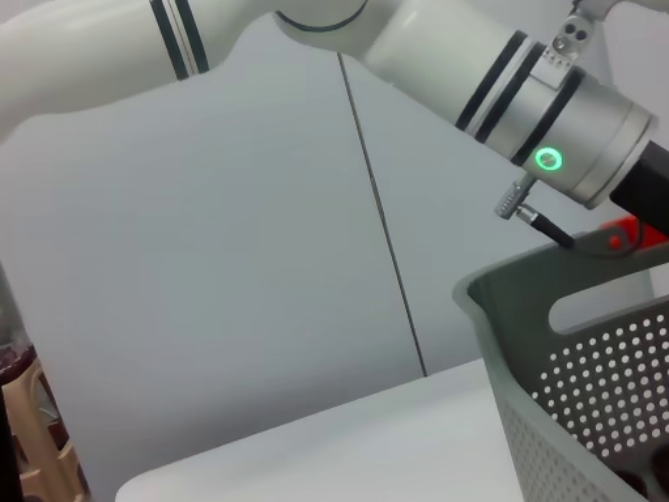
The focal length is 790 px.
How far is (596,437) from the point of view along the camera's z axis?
55.3 cm

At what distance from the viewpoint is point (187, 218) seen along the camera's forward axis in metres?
0.807

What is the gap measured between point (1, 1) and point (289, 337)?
17.15 inches

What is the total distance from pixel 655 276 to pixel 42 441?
190.1cm

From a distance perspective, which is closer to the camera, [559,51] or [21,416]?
[559,51]

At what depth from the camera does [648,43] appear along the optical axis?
73.8 cm

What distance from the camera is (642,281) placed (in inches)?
34.84

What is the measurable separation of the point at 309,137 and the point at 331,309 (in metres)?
0.185

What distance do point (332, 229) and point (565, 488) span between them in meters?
0.473

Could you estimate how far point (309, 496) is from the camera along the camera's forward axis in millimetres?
674

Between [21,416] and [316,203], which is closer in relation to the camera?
[316,203]

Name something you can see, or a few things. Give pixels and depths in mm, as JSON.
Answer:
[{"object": "stool", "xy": [32, 421], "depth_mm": 2248}]

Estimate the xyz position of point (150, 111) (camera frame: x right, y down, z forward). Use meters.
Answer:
(-0.181, -0.137, 0.776)

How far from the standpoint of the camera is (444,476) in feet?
2.121

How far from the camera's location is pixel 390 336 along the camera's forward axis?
86.4cm

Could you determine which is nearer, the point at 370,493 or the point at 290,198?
the point at 370,493

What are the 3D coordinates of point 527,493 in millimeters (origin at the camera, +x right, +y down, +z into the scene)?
(116, 146, 486)

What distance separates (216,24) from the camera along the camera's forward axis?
0.416m
